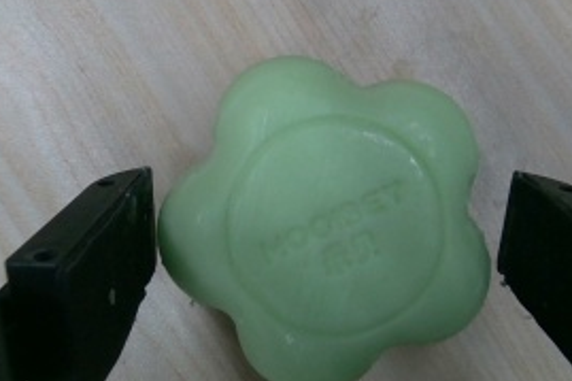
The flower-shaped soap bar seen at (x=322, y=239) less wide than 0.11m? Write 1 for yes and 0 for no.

1

